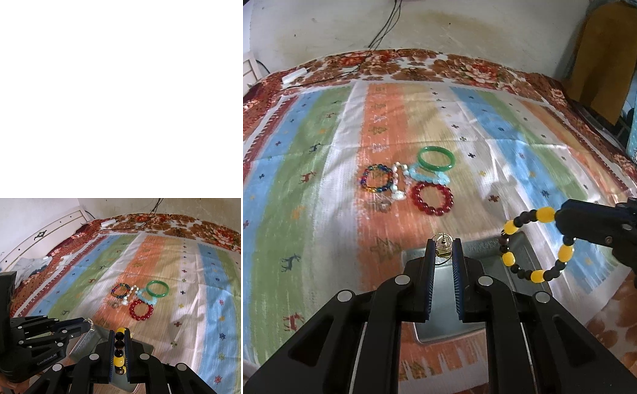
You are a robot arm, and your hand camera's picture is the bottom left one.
am i right that the tray seen at (82, 343) is further from camera than the surface at (111, 260) No
Tell me the distance between the surface at (156, 288) and the surface at (161, 276). A rough figure will do. Tell me briefly. Straight line: 0.06 m.
For the log: distance between the white headboard seen at (53, 228) and the surface at (68, 267)? A rough figure will do. Answer in a sentence. The distance is about 0.68 m.
